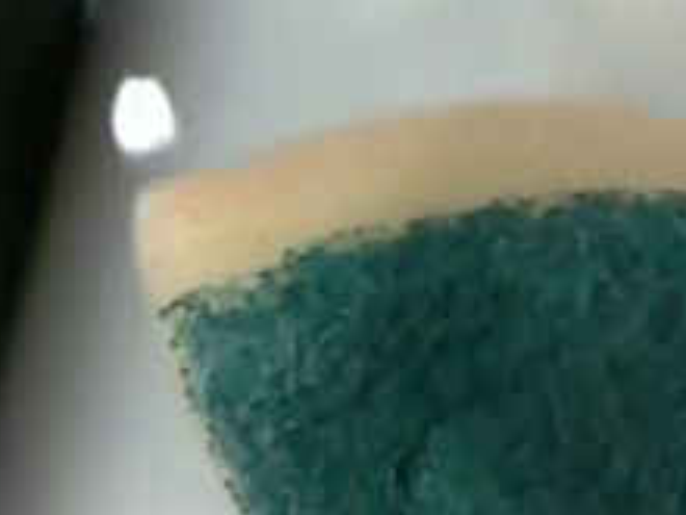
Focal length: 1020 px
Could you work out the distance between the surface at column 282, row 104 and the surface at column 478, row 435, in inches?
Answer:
Roughly 3.0in.
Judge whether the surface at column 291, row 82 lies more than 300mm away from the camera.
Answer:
No.
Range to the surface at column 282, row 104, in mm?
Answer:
Roughly 137mm.
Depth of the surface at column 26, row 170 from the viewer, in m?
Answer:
Roughly 0.137m.
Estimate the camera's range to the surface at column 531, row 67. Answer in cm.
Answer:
Roughly 13.3cm.
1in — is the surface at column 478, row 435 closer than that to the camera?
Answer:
No.
